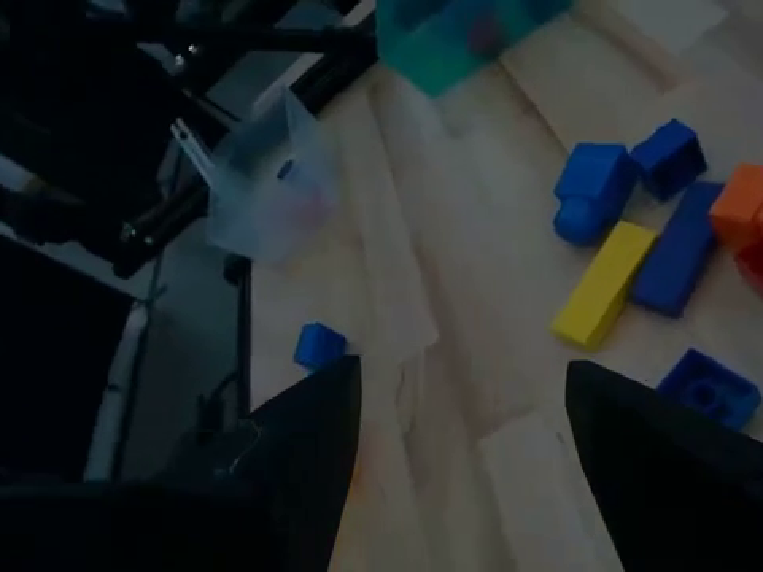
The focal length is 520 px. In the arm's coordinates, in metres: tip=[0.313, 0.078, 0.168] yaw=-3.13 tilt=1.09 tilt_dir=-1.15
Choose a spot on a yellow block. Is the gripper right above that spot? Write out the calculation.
Yellow block: at (584, 323)
Going straight down, the gripper lands at: (687, 512)
Error right in the picture ≈ -0.025 m
Error up in the picture ≈ 0.098 m
Picture right, in the arm's axes = (cos(yaw), sin(yaw)) = (cos(-3.13), sin(-3.13)) = (-1.000, -0.012)
Picture up, in the arm's axes = (-sin(yaw), cos(yaw)) = (0.012, -1.000)
Move = error right × picture right + error up × picture up = -0.025 × (-1.000, -0.012) + 0.098 × (0.012, -1.000) = (0.026, -0.098) m
Goal = tip + move = (0.313, 0.078) + (0.026, -0.098) = (0.339, -0.020) m
Distance to move = √(0.026² + (-0.098)²) = 0.101 m
Lined up (within 0.02 m)? 0.101 ≥ 0.02, so no
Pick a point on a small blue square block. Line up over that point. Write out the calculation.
Small blue square block: at (323, 342)
Going straight down, the gripper lands at: (687, 512)
Error right in the picture ≈ -0.217 m
Error up in the picture ≈ 0.141 m
Picture right, in the arm's axes = (cos(yaw), sin(yaw)) = (cos(-3.13), sin(-3.13)) = (-1.000, -0.012)
Picture up, in the arm's axes = (-sin(yaw), cos(yaw)) = (0.012, -1.000)
Move = error right × picture right + error up × picture up = -0.217 × (-1.000, -0.012) + 0.141 × (0.012, -1.000) = (0.219, -0.138) m
Goal = tip + move = (0.313, 0.078) + (0.219, -0.138) = (0.532, -0.060) m
Distance to move = √(0.219² + (-0.138)²) = 0.259 m
Lined up already (within 0.02 m)? 0.259 ≥ 0.02, so no
